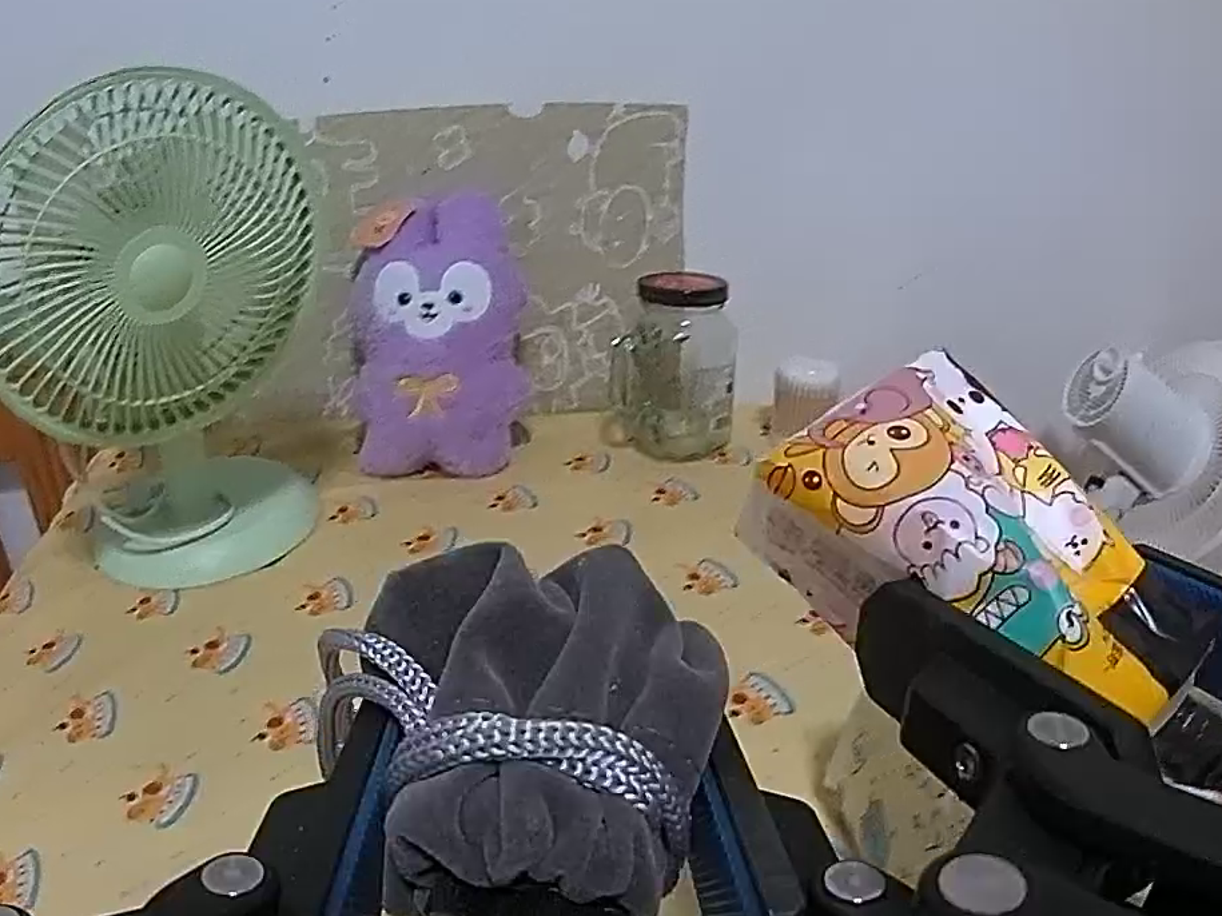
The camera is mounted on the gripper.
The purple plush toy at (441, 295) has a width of 12.4 cm.
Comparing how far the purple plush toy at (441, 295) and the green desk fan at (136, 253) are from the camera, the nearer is the green desk fan.
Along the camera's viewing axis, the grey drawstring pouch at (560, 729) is 9.1 cm out.
